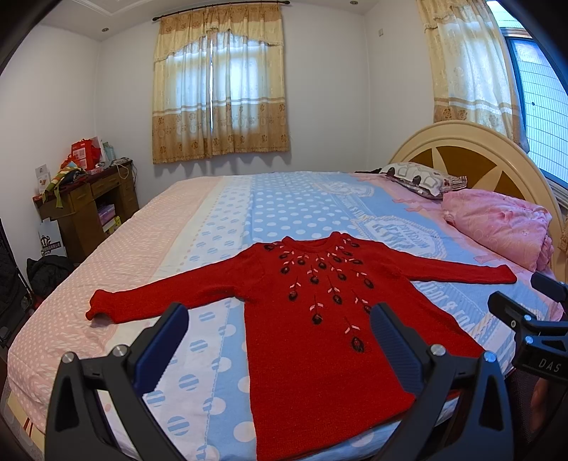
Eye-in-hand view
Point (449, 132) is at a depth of 100.8 cm.
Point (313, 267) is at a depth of 51.2 cm.
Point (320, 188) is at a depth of 112.1 cm.
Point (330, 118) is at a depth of 208.0 cm.
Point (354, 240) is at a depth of 61.1 cm.
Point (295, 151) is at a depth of 225.0 cm.
